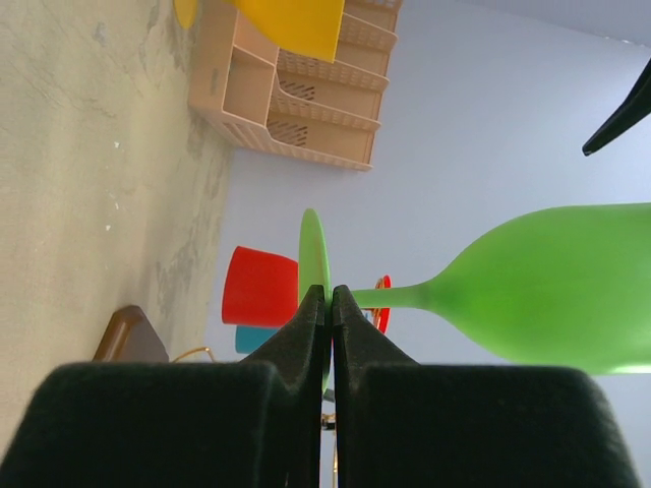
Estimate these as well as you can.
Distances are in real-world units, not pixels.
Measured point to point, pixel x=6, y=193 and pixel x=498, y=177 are 83.8 cm apart.
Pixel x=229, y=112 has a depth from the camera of 54.3 cm.
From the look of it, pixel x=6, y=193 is 22.2 cm from the camera.
